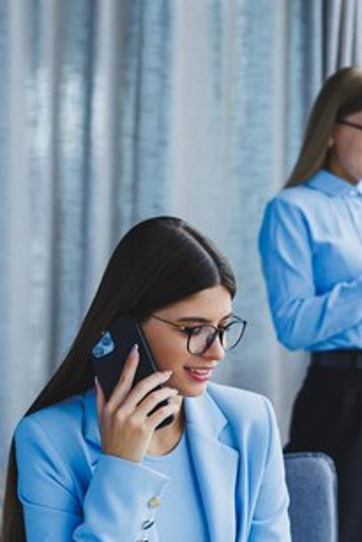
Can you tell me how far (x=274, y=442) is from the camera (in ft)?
6.55

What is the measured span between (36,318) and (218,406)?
1.96m

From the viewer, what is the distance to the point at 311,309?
308cm

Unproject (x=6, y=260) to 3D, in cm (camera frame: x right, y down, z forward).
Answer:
(-51, -3, 383)

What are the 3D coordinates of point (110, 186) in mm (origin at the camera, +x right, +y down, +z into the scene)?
(-209, -250, 3870)

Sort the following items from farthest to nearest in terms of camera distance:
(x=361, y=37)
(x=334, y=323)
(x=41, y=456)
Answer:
(x=361, y=37) > (x=334, y=323) > (x=41, y=456)

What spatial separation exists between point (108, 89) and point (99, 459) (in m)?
2.24

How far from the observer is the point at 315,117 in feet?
10.5

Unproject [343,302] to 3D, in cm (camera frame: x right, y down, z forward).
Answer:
(38, 7, 303)

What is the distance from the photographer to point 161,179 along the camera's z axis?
12.6 feet

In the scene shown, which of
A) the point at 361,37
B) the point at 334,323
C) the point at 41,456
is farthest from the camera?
the point at 361,37

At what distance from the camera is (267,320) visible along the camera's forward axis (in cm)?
390

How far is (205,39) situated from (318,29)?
0.34m

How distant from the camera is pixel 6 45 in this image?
150 inches

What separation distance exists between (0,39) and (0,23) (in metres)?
0.05

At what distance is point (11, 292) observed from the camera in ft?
12.6

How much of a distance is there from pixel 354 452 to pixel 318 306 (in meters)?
0.37

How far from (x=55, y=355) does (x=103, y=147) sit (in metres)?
0.64

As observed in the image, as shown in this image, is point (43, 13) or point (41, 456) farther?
point (43, 13)

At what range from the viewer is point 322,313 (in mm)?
3065

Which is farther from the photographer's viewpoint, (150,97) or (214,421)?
(150,97)

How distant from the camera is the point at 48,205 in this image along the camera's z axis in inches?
153
